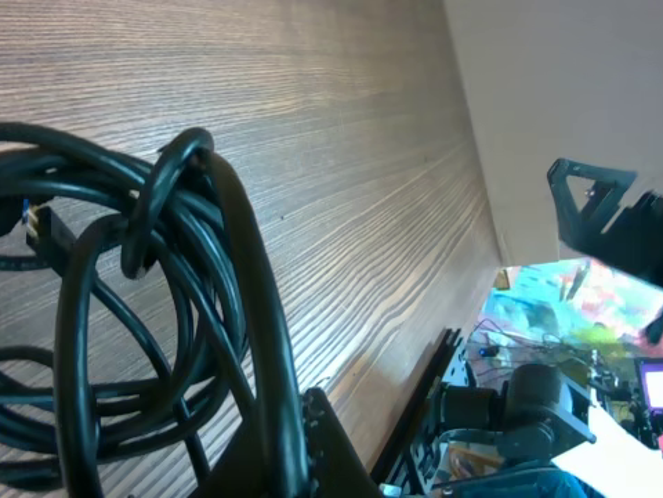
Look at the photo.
1. Range to pixel (174, 76)? Measure in m. Return JSON.
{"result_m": 0.294}
2. Range to pixel (453, 50)? Measure in m. Return JSON.
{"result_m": 0.860}
3. Range to pixel (576, 447)? Measure in m. Return JSON.
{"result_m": 0.443}
4. Range to pixel (470, 119)? Measure in m. Return JSON.
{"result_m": 0.891}
5. Range to pixel (602, 24)? Measure in m. Return JSON.
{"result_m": 0.764}
